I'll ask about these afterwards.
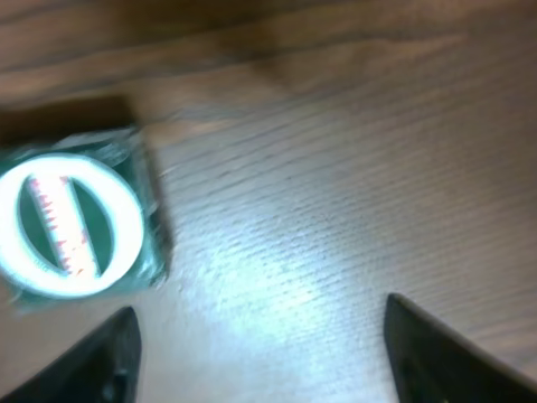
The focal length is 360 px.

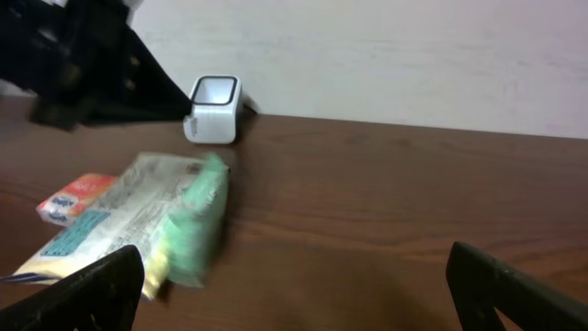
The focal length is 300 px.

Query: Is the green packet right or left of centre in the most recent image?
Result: left
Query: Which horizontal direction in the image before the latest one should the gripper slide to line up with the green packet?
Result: left
